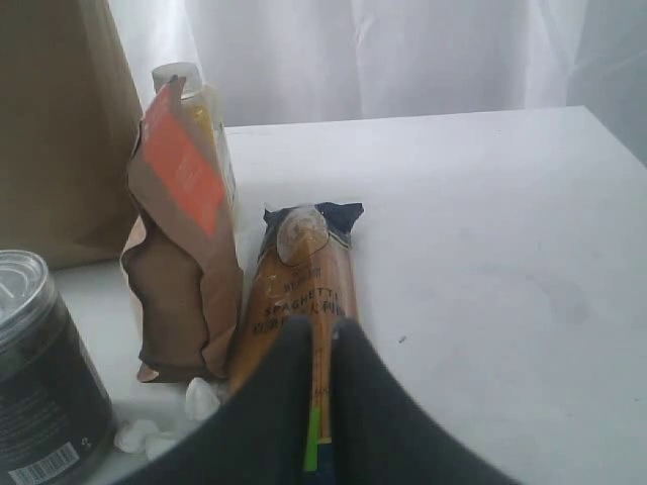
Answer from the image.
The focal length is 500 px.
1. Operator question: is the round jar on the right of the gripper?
no
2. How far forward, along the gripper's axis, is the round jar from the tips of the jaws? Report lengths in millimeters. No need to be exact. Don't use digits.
one hundred five millimetres
